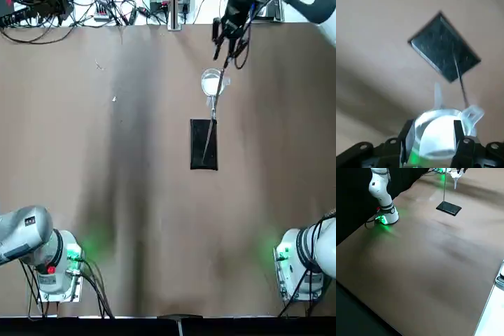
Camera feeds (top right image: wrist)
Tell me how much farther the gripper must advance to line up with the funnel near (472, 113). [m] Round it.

0.03 metres

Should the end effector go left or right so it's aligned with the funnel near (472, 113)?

right

